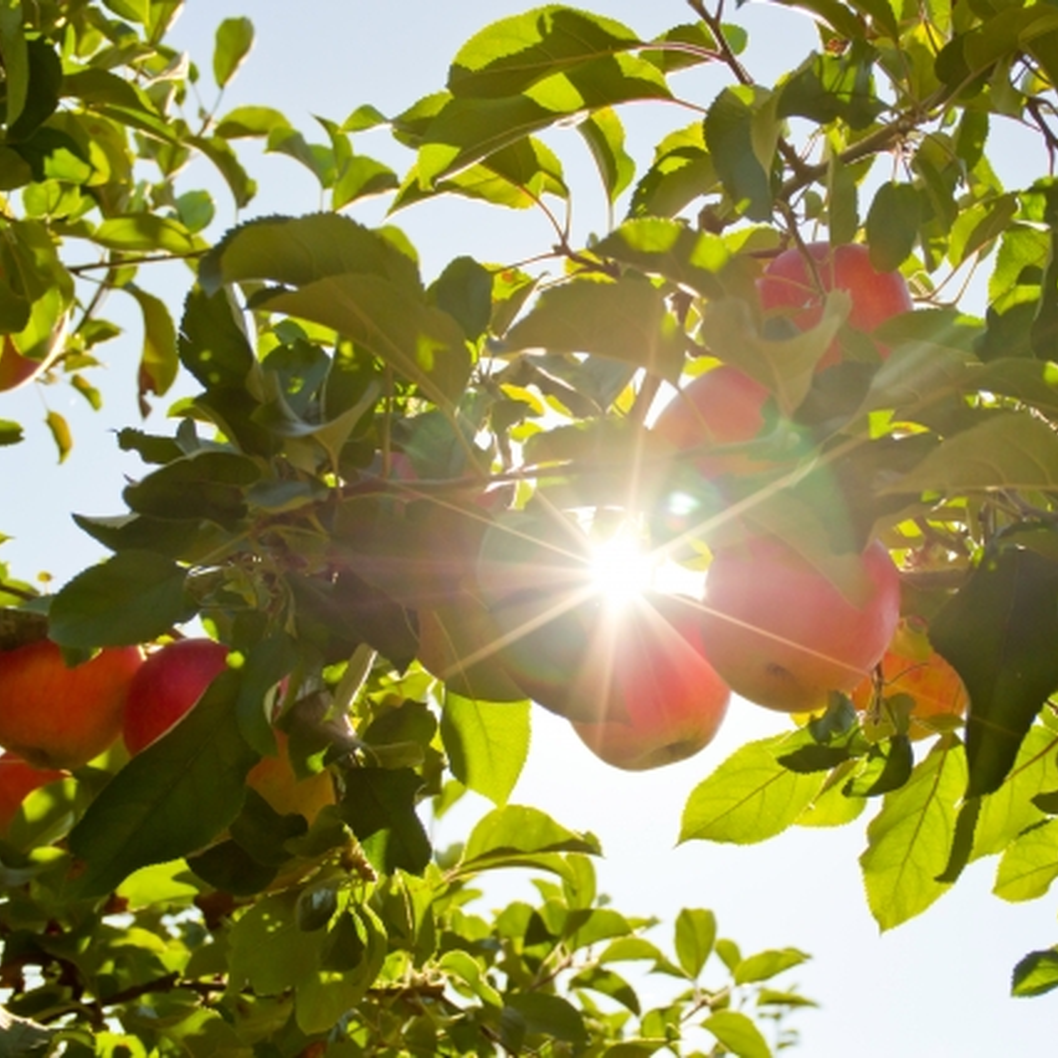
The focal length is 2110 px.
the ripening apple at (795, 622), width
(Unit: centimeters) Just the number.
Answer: 7.6
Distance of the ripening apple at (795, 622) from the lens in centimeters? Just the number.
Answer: 81.5
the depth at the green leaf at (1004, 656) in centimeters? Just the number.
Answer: 76.0
